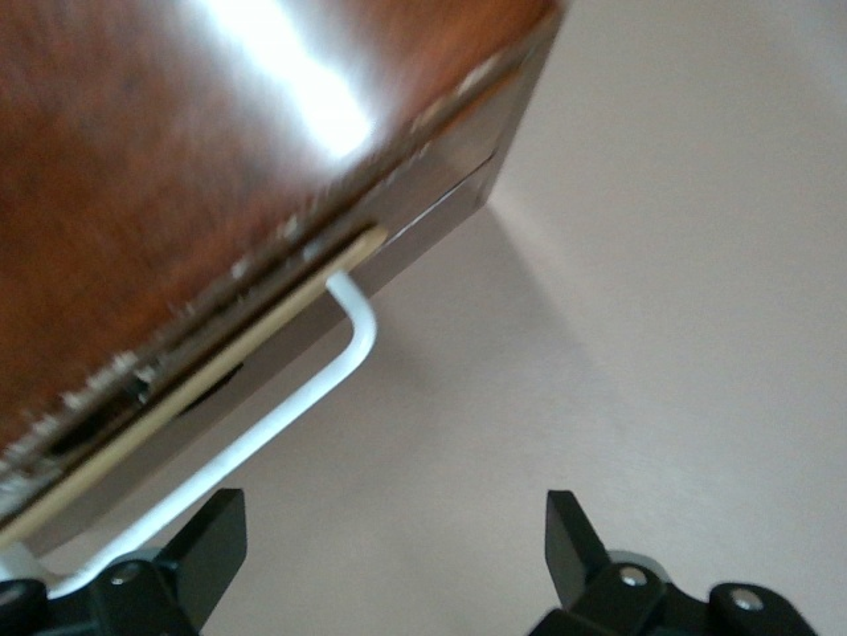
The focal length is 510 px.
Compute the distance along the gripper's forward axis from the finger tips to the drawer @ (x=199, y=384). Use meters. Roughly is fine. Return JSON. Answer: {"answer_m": 0.02}
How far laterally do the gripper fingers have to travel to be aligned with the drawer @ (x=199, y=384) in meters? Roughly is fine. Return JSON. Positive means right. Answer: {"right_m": -0.07}
